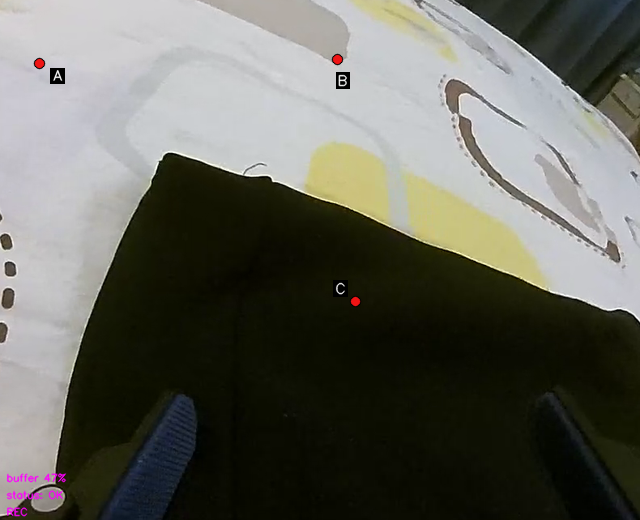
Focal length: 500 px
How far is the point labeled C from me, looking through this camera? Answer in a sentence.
Its depth is about 0.166m.
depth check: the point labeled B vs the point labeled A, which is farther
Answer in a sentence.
The point labeled B lies farther out.
